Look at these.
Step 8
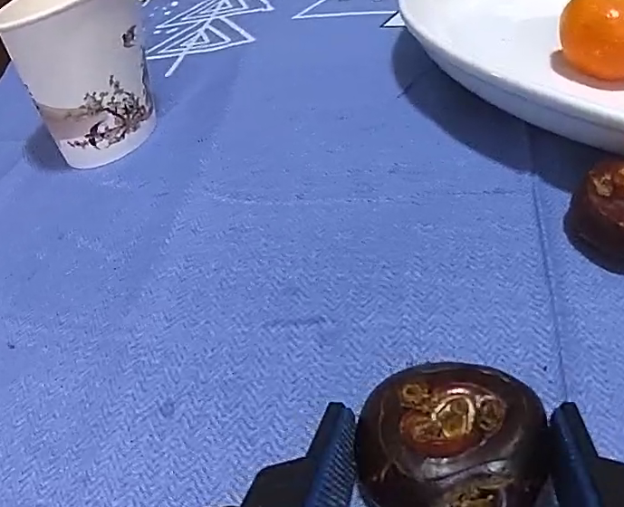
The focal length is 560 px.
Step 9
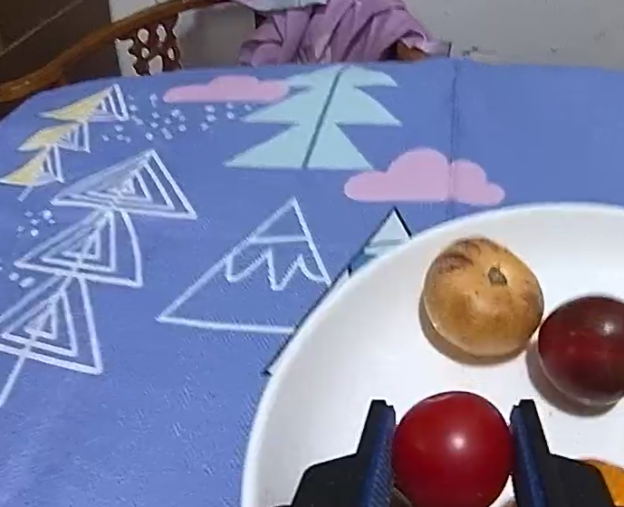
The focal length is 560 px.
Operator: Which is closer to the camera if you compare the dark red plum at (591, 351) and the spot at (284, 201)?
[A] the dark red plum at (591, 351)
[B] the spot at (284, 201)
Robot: A
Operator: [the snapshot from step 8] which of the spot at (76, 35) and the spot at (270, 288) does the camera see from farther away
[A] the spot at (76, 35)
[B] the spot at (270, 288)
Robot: A
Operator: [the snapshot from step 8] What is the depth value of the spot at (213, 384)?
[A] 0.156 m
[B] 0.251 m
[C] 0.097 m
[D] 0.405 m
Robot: A
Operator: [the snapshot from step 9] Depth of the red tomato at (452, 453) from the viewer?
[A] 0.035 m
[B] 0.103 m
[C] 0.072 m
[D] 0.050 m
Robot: B
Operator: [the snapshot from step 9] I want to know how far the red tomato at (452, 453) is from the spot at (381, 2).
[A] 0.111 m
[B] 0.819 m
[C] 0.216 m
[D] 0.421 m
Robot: B
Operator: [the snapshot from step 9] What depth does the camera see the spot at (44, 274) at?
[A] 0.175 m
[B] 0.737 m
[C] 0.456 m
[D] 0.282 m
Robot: D
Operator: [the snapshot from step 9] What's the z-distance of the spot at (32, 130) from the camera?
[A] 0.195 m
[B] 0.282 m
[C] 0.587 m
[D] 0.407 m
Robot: D
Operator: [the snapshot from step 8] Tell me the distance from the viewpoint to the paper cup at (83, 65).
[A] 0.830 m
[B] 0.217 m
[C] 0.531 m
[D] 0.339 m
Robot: B
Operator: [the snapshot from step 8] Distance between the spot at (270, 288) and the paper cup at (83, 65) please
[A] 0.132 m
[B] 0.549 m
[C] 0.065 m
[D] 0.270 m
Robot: A
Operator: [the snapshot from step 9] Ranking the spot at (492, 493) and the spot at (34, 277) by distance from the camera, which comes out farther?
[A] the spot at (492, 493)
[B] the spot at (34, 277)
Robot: B
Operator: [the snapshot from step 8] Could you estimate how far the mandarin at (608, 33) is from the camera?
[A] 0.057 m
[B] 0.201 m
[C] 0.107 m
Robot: B
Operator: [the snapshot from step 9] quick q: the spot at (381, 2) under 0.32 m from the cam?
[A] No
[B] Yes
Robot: A
